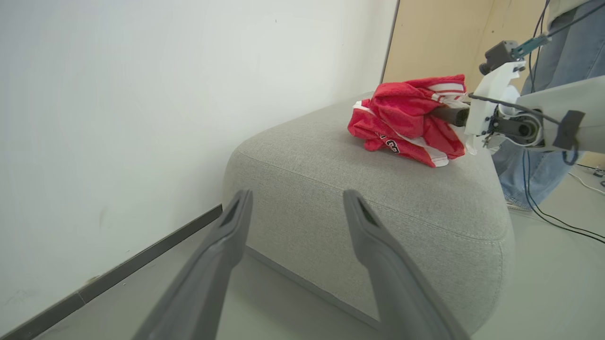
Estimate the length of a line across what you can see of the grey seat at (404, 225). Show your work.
Real size ≈ 52.7 cm
Opposite edges: (242, 143), (509, 278)
Apparent size = √((509 − 242)² + (278 − 143)²) = 299 px
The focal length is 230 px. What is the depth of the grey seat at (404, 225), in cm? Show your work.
Depth = focal length × real size / apparent size = 230 × 52.7 / 299 = 40.5 cm
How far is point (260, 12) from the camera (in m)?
0.670
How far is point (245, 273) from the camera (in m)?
0.602
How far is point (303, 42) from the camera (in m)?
0.879
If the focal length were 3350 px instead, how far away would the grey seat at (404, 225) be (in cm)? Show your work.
Depth = focal length × real size / apparent size = 3350 × 52.7 / 299 = 590.5 cm
